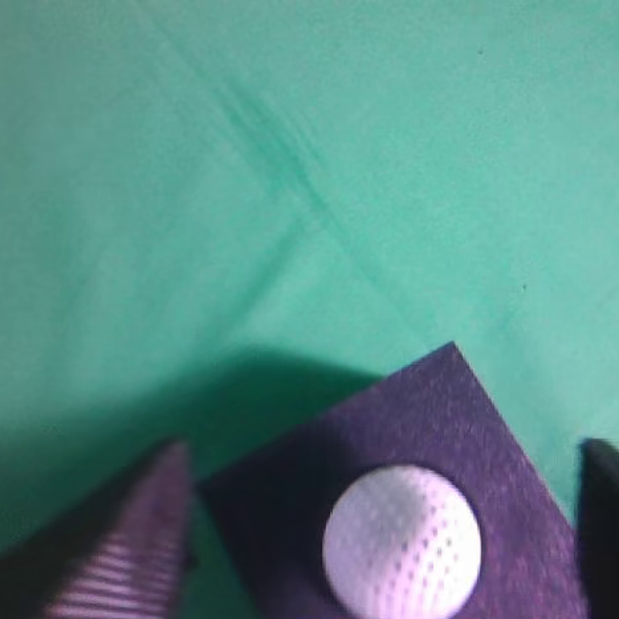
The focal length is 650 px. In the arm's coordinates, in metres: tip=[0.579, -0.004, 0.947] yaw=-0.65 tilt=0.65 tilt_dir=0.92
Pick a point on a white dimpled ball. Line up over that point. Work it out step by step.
White dimpled ball: pixel (402, 533)
Where the gripper would land: (373, 434)
Gap right in the image ~ 0.007 m
Gap up in the image ~ -0.024 m
Image right, in the arm's axes = (cos(yaw), sin(yaw)) = (cos(-0.65), sin(-0.65)) = (0.796, -0.605)
Image up, in the arm's axes = (-sin(yaw), cos(yaw)) = (0.605, 0.796)
Move = gap right * image right + gap up * image up = 0.007 * (0.796, -0.605) + (-0.024) * (0.605, 0.796) = (-0.009, -0.023) m
Target = tip + move = (0.579, -0.004) + (-0.009, -0.023) = (0.570, -0.027) m
Length of the move = sqrt((-0.009)**2 + (-0.023)**2) = 0.025 m
Already lined up (within 0.02 m)? 0.025 >= 0.02, so no
